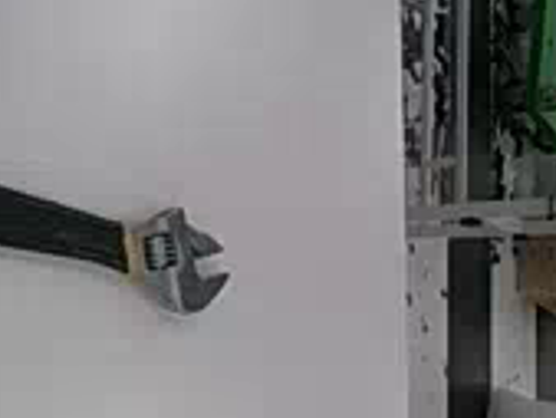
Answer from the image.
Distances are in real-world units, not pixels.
1. The spot at (488,334) and the spot at (182,130): distance?
~2.25 m
2. How far is the spot at (77,8) from me, looking through this camera?
~0.31 m
3. Compare the depth of the spot at (271,294) and the spot at (439,294). Which is farther?
the spot at (439,294)
4. Which of the spot at (478,241) and the spot at (182,130) is the camera farther from?
the spot at (478,241)
